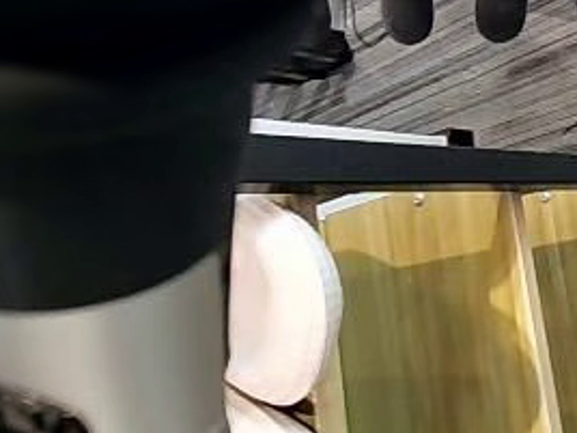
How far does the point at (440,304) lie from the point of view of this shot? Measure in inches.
About 19.9 in

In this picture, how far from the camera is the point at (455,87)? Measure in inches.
About 34.0 in

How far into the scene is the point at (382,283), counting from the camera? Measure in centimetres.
About 52.8 cm

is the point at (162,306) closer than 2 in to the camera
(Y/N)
N

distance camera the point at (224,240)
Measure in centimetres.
About 7.2 cm

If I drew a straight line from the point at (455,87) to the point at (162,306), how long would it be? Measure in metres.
About 0.846 m

